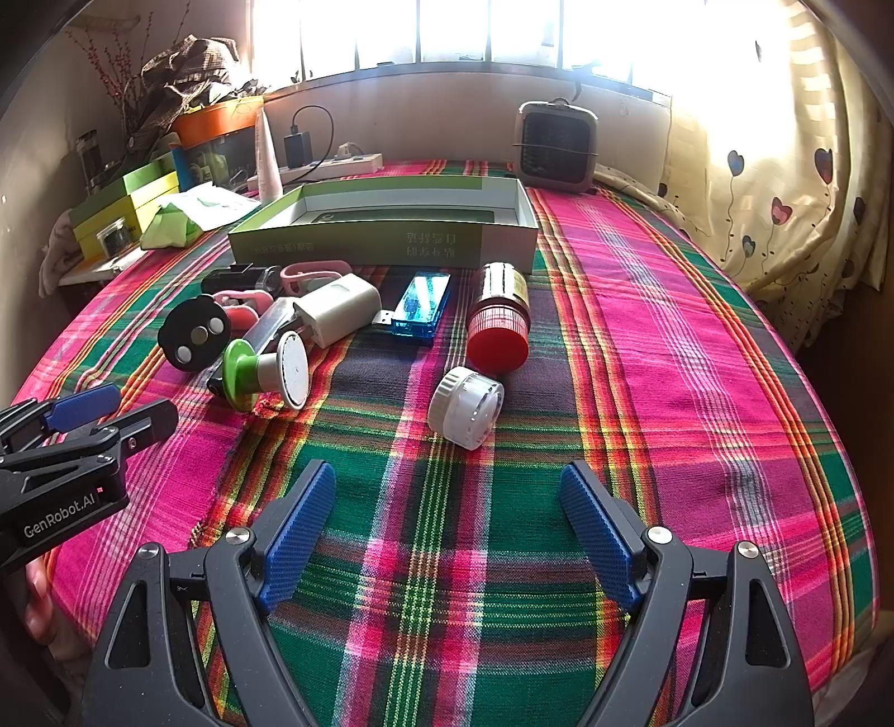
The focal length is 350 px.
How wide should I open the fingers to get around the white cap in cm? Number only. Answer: 2.4
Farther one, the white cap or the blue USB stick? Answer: blue USB stick
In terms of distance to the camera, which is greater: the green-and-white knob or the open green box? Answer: open green box
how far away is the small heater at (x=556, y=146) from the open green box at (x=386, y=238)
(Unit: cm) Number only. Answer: 33.1
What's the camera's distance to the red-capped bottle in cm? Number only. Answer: 14.2
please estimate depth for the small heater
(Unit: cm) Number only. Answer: 37.7
